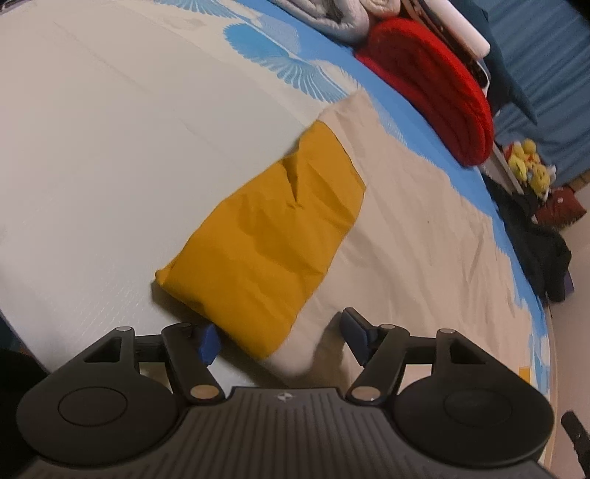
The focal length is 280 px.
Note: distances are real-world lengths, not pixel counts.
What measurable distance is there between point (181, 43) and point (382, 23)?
71.8 cm

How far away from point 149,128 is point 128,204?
0.276 ft

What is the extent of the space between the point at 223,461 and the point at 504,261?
464 mm

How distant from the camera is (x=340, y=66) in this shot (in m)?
0.564

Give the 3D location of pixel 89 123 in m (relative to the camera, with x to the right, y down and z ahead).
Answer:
(-0.172, -0.107, 0.172)

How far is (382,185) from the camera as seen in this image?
25.2 cm

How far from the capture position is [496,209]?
3.058 ft

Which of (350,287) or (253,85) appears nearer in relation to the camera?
(350,287)

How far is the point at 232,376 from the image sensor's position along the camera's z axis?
0.509 feet

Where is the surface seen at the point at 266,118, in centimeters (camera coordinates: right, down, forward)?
(-2.7, -15.1, 29.8)

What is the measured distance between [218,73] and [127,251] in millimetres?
265

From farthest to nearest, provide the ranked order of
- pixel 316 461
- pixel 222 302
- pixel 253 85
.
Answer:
pixel 253 85, pixel 222 302, pixel 316 461

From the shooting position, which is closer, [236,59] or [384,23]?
[236,59]

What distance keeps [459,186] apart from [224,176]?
0.687 meters

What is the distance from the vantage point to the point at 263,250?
158 millimetres

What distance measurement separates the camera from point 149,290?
0.505 ft

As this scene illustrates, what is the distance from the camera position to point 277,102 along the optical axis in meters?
0.327

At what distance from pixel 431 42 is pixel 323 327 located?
35.63 inches

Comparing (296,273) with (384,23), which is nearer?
(296,273)

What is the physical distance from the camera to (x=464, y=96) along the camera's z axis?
646mm

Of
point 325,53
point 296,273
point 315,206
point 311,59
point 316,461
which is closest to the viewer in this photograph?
point 316,461

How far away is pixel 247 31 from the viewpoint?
406 mm

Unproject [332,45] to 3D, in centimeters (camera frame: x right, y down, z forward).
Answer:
(12.8, -59.6, 65.0)
